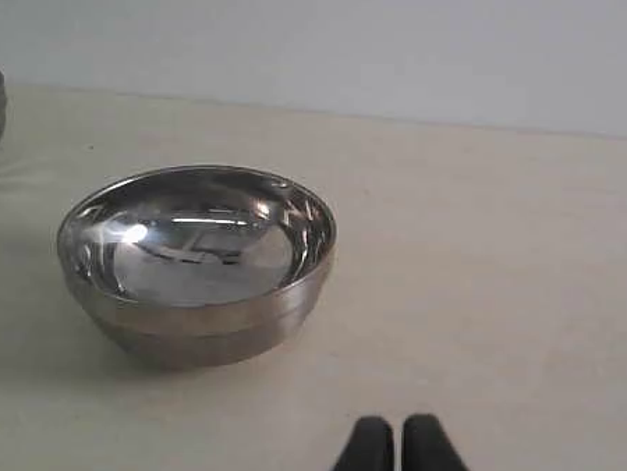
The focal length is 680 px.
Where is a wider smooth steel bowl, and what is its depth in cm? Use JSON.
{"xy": [198, 261], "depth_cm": 42.7}
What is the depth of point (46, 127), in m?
0.58
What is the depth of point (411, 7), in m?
0.61
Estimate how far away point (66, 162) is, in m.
0.54
